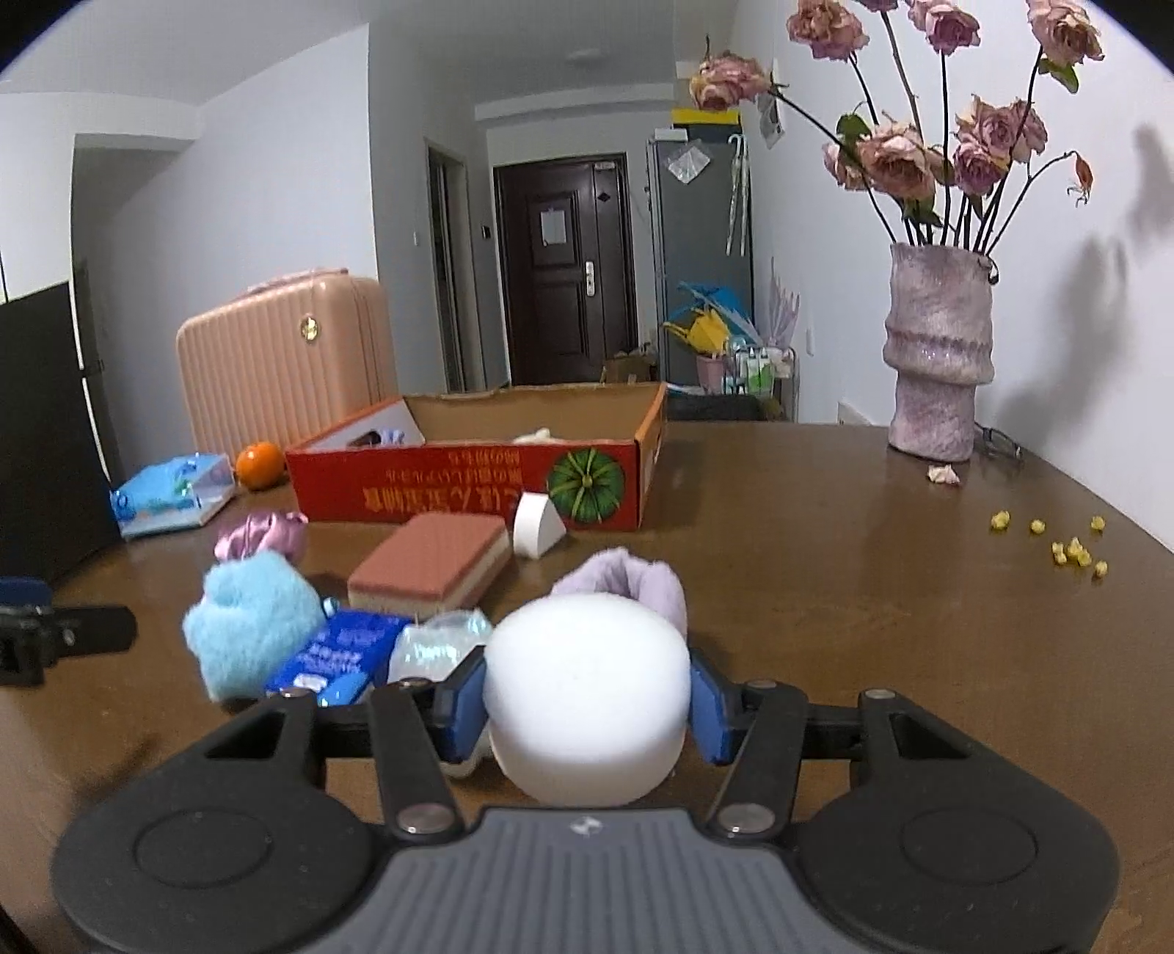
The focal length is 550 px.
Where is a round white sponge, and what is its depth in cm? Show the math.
Pixel: (587, 696)
Edges: (485, 700), (689, 700)
Size in the image = 689 − 485 = 204 px
Actual size ≈ 4.5 cm
Distance = focal length × actual size / size in the image = 550 × 4.5 / 204 = 12.1 cm
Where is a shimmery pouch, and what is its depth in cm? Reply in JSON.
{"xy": [439, 638], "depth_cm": 21.3}
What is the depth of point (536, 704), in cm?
11.1
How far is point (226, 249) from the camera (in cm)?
244.4
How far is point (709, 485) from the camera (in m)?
0.48
